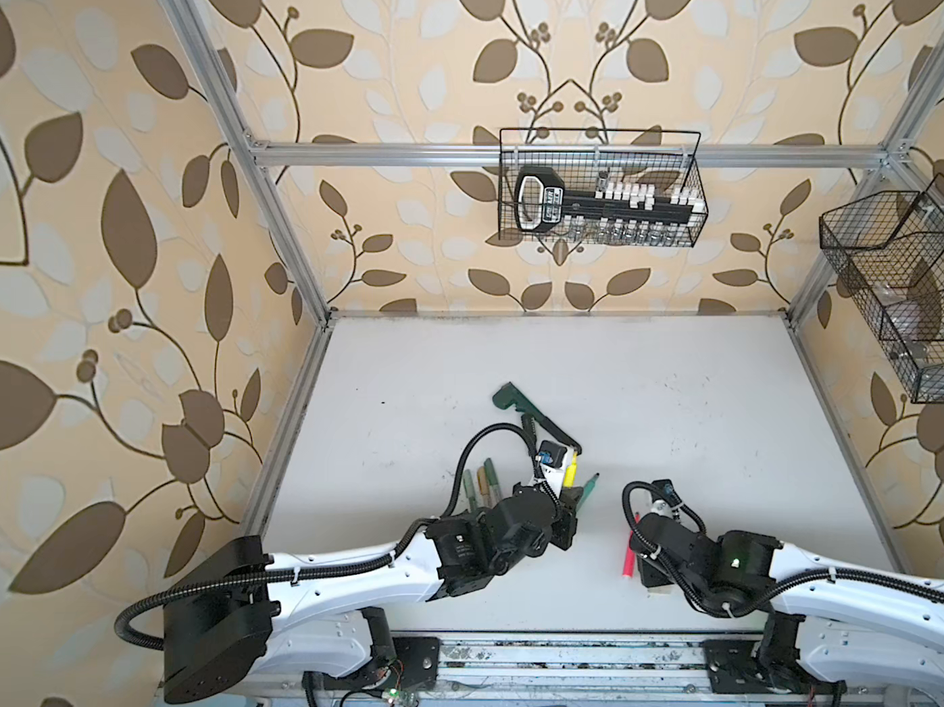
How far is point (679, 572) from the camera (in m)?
0.62
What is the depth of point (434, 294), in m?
1.22
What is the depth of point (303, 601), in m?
0.45
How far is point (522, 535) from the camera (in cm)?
58.1
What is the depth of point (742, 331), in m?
1.20
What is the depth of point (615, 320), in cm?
121.3
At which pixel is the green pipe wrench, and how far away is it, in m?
(509, 396), 1.055 m
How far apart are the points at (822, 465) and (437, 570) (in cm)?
78.9
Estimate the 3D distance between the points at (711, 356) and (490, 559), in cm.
76.8
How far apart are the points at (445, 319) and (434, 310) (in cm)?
5.6
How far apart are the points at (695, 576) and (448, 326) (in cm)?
81.6
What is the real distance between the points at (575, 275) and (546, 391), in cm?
29.5
